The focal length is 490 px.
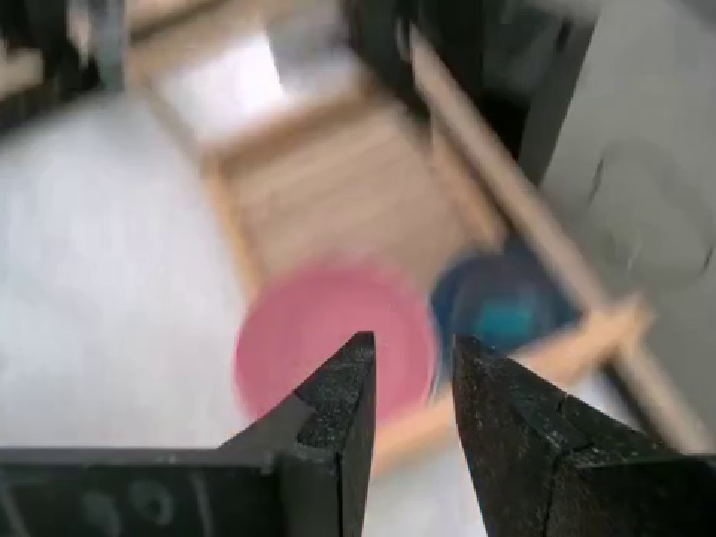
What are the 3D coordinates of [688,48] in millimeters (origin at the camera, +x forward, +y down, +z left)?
(1588, -742, -1114)

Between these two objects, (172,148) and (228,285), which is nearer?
(228,285)

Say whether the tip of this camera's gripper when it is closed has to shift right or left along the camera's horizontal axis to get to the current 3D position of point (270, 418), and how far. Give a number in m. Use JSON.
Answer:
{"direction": "left", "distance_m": 0.026}

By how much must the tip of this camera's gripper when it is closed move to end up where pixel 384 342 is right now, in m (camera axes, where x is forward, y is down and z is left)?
(0.257, 0.037, -0.007)

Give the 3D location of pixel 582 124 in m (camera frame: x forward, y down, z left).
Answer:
(1.510, -0.456, -0.713)

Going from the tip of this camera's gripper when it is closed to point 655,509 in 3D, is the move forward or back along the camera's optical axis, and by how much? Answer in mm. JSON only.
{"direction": "back", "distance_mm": 69}

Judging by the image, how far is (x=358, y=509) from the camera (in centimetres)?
8.0

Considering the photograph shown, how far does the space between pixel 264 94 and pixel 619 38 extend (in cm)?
154.9

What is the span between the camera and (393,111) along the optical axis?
581mm

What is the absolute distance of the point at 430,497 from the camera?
1.389ft

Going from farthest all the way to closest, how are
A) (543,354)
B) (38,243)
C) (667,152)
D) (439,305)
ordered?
(667,152) → (38,243) → (439,305) → (543,354)

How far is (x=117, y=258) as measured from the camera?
1.896 ft

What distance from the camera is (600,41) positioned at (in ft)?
5.416

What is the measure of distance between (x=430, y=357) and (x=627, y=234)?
1239 mm

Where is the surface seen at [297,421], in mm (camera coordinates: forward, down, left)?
(66, 21, 8)

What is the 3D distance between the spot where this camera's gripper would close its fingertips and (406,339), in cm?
24.7

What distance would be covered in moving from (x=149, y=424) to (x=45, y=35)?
45.8 centimetres

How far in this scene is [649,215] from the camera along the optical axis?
1.353 meters

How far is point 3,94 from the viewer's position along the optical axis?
0.694 metres

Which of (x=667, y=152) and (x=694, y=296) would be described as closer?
(x=694, y=296)

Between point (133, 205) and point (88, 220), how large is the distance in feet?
0.197

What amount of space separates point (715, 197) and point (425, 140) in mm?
1241

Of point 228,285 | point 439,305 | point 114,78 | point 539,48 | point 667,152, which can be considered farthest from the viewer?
point 667,152

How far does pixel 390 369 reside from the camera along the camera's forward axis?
1.151ft

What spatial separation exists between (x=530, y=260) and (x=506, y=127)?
2.083 feet

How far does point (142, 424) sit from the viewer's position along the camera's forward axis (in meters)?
0.492

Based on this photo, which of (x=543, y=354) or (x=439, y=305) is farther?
(x=439, y=305)
